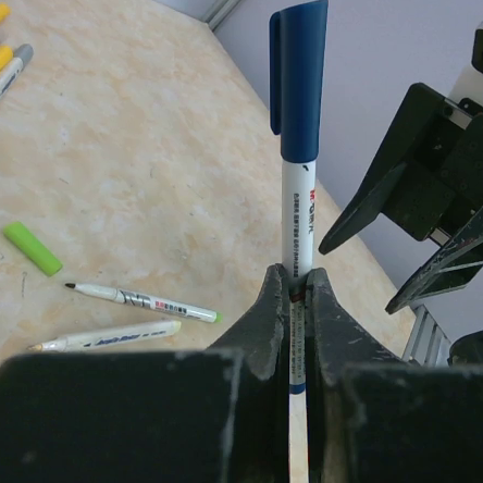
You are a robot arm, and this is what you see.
nearer item, the white pen @ (108, 293) vs the blue cap @ (298, 26): The blue cap.
approx. length of the blue cap @ (298, 26): 3.9 cm.
the green cap @ (15, 232) camera depth: 27.5 cm.
